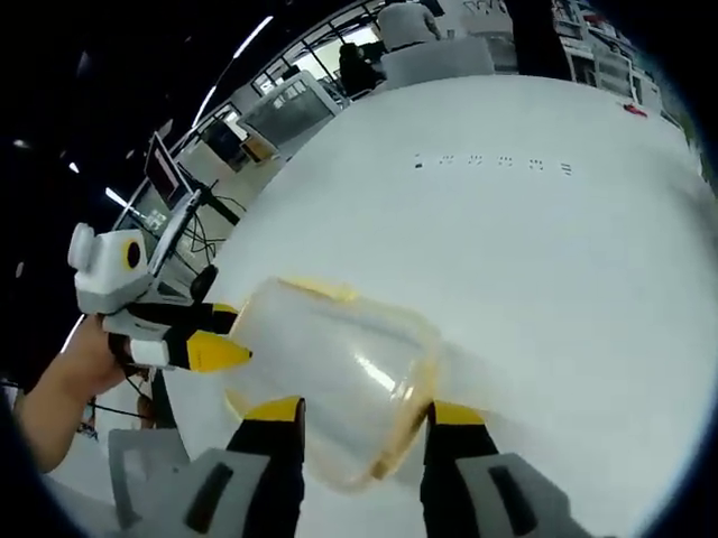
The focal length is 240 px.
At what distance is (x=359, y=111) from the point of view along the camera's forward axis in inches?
25.92

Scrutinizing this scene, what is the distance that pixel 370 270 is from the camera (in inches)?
9.96

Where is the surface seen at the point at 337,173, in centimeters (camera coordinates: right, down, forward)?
(-4.8, -22.5, 42.6)

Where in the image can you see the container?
[337, 370]

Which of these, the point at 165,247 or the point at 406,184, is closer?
the point at 406,184

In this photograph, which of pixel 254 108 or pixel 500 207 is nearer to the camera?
pixel 500 207

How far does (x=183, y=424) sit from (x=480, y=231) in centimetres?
55.1

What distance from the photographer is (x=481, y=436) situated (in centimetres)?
6.7

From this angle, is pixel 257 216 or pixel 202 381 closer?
pixel 202 381

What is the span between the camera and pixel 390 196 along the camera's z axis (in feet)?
0.99

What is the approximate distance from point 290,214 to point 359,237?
0.676ft

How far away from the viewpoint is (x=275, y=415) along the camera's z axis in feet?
0.28

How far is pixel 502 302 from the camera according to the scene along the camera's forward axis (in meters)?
0.17

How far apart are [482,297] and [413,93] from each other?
0.74m

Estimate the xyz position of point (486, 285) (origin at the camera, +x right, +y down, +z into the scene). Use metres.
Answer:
(0.107, -0.001, 0.182)

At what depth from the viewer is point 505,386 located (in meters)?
0.14

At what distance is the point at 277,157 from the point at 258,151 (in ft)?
13.08

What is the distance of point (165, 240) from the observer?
493 mm
